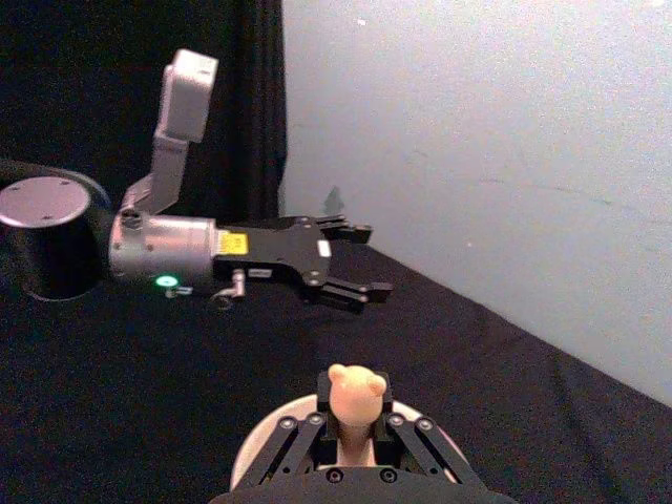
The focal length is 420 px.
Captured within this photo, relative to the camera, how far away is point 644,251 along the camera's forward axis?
402mm

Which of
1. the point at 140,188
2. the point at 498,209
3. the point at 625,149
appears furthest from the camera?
the point at 498,209

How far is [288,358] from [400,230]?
1.097 ft

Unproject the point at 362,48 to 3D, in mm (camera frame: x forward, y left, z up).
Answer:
(689, -49, 341)

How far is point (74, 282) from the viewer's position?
30.8cm

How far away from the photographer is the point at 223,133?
0.923 m

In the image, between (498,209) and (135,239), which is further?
(498,209)

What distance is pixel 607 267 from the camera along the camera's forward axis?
0.432m

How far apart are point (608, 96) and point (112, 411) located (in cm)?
54.4

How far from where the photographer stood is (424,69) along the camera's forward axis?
58.8 centimetres

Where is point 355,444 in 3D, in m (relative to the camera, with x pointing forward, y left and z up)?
(0.140, -0.007, -0.066)

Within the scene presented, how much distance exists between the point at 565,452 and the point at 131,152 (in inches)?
34.60

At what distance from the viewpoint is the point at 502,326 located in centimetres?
51.8

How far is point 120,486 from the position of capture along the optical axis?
0.928 feet

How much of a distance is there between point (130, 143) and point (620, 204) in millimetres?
845

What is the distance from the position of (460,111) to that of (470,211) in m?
0.134

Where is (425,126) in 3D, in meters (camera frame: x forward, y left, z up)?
(0.605, -0.135, 0.184)

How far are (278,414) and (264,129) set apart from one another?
766 millimetres

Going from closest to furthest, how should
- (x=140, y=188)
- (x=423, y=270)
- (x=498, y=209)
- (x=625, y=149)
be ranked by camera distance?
(x=140, y=188), (x=625, y=149), (x=498, y=209), (x=423, y=270)

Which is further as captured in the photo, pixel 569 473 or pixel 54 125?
pixel 54 125

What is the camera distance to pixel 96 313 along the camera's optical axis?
0.479 metres

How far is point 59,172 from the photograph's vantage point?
323mm

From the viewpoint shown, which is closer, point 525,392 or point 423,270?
point 525,392
